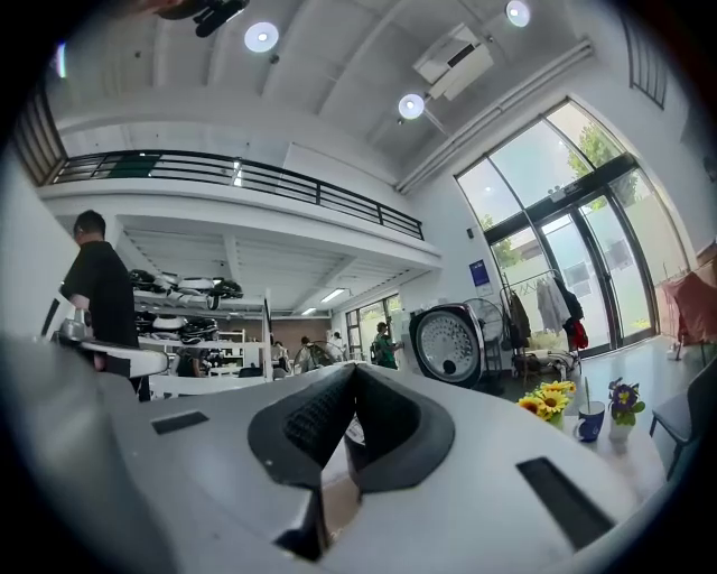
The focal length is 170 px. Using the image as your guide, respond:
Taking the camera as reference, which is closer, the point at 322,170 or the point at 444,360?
the point at 444,360

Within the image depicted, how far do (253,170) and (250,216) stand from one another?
4.065 feet

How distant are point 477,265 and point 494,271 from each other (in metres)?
0.356

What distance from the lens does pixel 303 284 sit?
4.235 metres

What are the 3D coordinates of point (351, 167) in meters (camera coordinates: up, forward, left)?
(2.777, 3.617, 0.181)

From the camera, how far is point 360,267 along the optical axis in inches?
145.09

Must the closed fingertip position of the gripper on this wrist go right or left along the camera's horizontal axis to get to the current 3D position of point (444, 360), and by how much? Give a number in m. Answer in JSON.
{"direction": "right", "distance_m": 0.290}

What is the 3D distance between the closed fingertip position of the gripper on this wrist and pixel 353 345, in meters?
6.957

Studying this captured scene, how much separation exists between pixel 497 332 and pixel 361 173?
14.688 ft

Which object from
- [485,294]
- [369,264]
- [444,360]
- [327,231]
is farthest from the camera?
[369,264]

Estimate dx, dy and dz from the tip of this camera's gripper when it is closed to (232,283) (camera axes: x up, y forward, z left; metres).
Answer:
(0.053, 1.400, 1.288)

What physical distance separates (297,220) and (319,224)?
0.297 m

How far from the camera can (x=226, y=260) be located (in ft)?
8.552

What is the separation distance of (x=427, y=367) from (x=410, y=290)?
3793 millimetres

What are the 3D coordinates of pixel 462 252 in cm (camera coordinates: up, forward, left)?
(62.7, 317.1, -214.0)

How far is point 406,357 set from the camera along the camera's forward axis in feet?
11.699

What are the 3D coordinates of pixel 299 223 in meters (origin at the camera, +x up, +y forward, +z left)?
(0.732, 1.962, 0.727)

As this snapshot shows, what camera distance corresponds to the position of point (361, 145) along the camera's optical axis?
151.78 inches

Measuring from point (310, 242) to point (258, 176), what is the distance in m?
1.495

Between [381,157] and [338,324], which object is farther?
[338,324]

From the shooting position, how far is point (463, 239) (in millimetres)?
3162

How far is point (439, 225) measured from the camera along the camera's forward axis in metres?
3.650

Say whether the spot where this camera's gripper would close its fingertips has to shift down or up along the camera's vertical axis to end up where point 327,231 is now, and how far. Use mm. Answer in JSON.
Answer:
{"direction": "up", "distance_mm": 733}

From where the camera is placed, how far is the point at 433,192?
3.843m

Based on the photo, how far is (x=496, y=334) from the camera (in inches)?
95.51

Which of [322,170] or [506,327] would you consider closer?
[506,327]

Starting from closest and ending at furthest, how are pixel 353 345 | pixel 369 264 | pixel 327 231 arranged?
pixel 327 231 → pixel 369 264 → pixel 353 345
